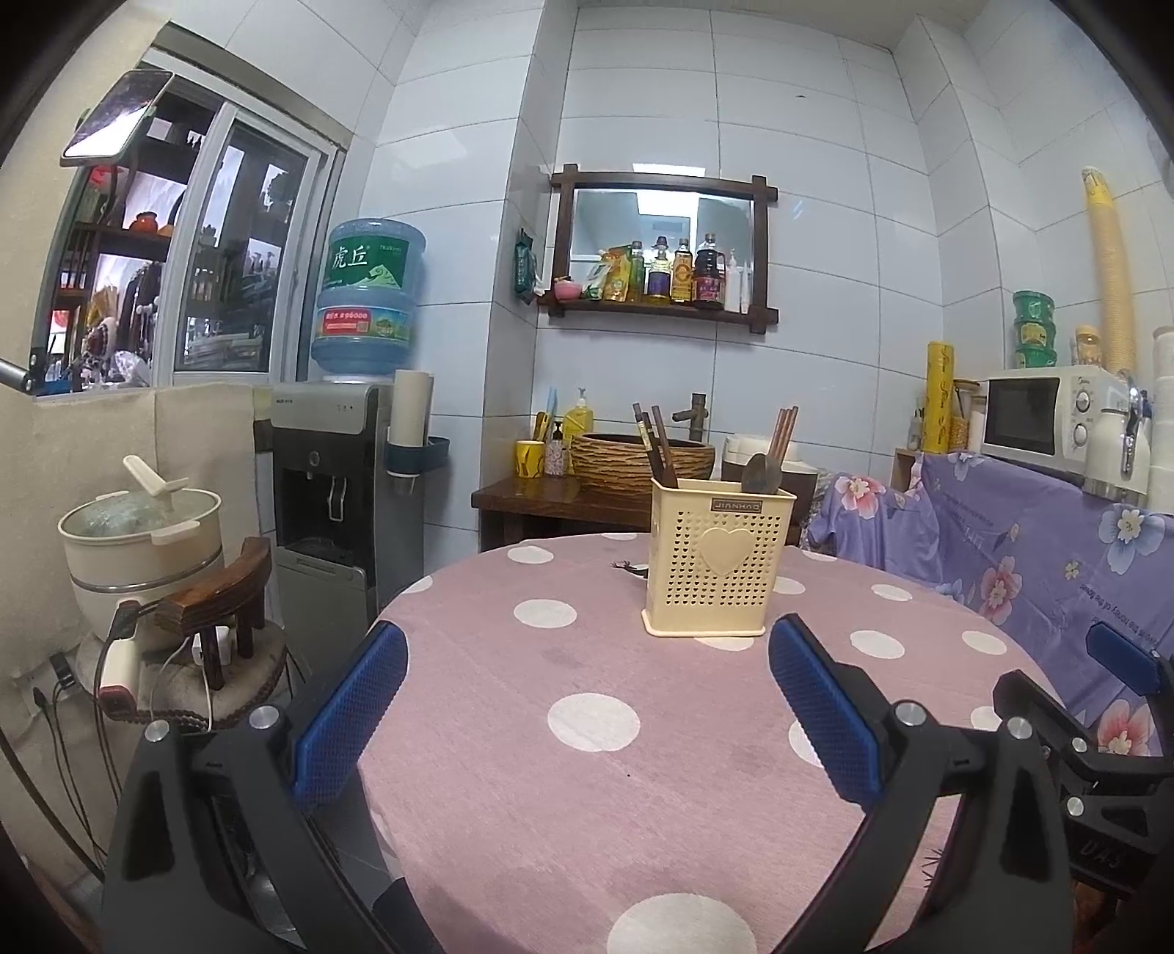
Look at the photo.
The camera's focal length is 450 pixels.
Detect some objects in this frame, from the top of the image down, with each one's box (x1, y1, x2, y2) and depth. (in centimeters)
wooden framed mirror: [539, 164, 779, 334], 134.2 cm
blue water jug: [310, 219, 426, 376], 88.1 cm
black water dispenser: [271, 382, 423, 671], 93.6 cm
yellow soap bottle: [562, 387, 594, 474], 140.5 cm
brown woven basket: [571, 433, 715, 496], 106.3 cm
yellow cup: [515, 440, 544, 478], 133.2 cm
cream plastic utensil holder: [641, 479, 795, 637], 42.5 cm

